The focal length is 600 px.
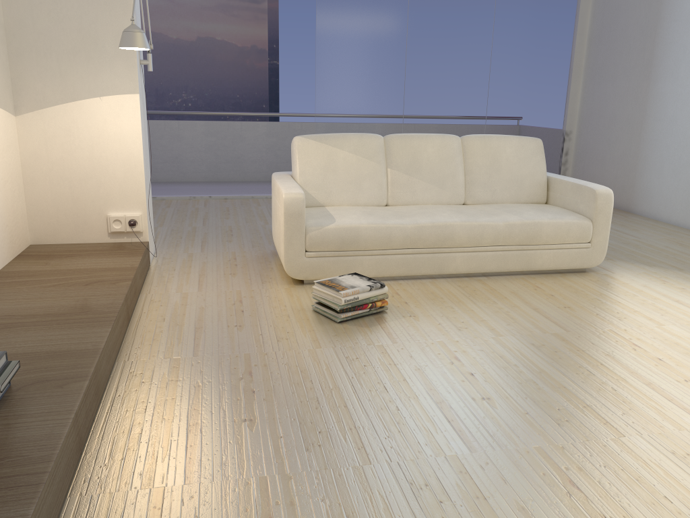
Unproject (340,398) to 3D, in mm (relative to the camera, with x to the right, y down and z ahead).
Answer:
(-17, 526, 2259)

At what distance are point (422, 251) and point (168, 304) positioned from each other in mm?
1535

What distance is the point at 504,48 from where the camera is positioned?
671cm

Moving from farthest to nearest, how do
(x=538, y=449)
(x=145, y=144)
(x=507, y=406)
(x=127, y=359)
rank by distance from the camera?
(x=145, y=144), (x=127, y=359), (x=507, y=406), (x=538, y=449)

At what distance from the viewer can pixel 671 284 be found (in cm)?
377

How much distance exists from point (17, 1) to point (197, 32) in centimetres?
855

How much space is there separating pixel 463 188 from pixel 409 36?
2.90m

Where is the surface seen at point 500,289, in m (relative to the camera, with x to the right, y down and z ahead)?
(0.94, 0.18, 3.61)

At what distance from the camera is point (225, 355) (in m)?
2.61

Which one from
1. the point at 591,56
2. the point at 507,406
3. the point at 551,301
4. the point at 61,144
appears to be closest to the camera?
the point at 507,406

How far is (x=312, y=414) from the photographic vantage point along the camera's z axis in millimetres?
2141

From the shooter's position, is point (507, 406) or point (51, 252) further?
point (51, 252)

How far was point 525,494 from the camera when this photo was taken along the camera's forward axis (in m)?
1.73

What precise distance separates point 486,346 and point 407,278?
3.47ft

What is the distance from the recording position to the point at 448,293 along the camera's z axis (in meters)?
3.50

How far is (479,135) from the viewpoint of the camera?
14.2ft

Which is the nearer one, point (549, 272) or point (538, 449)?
point (538, 449)

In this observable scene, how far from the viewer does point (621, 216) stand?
237 inches

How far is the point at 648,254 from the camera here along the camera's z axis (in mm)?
4513

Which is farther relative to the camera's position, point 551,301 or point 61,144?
point 61,144

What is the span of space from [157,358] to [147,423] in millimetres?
540

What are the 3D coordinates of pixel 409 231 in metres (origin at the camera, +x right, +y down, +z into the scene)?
(0.39, -0.17, 3.64)

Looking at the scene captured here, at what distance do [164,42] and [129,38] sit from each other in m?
8.68
